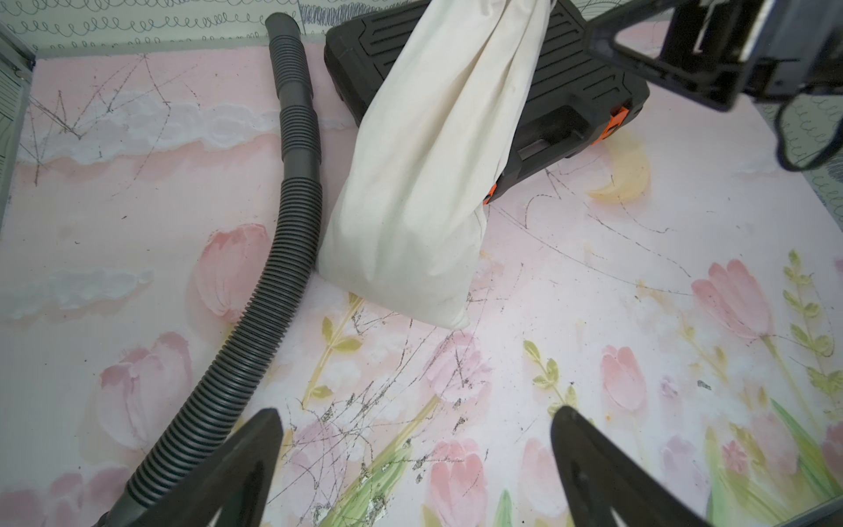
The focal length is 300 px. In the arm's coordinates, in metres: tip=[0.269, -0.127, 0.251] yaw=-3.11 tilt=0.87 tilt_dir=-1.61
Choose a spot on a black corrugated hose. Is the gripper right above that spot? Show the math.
Black corrugated hose: at (197, 431)
Spot straight below the gripper: (396, 400)
Gap right in the image ≈ -0.166 m
Gap up in the image ≈ -0.020 m
Image right, in the arm's axes = (cos(yaw), sin(yaw)) = (cos(-3.11), sin(-3.11)) = (-1.000, -0.032)
Image up, in the arm's axes = (-sin(yaw), cos(yaw)) = (0.032, -1.000)
Move = gap right × image right + gap up × image up = -0.166 × (-1.000, -0.032) + (-0.020) × (0.032, -1.000) = (0.165, 0.025) m
Goal = tip + move = (0.269, -0.127) + (0.165, 0.025) = (0.434, -0.102) m
Length of the move = √(0.165² + 0.025²) = 0.167 m
Lined up (within 0.02 m)? 0.167 ≥ 0.02, so no
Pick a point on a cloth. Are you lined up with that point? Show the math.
Cloth: at (399, 251)
Spot straight below the gripper: (396, 400)
Gap right in the image ≈ -0.002 m
Gap up in the image ≈ 0.111 m
Image right, in the arm's axes = (cos(yaw), sin(yaw)) = (cos(-3.11), sin(-3.11)) = (-1.000, -0.032)
Image up, in the arm's axes = (-sin(yaw), cos(yaw)) = (0.032, -1.000)
Move = gap right × image right + gap up × image up = -0.002 × (-1.000, -0.032) + 0.111 × (0.032, -1.000) = (0.006, -0.111) m
Goal = tip + move = (0.269, -0.127) + (0.006, -0.111) = (0.275, -0.238) m
Length of the move = √(0.006² + (-0.111)²) = 0.111 m
Lined up (within 0.02 m)? 0.111 ≥ 0.02, so no
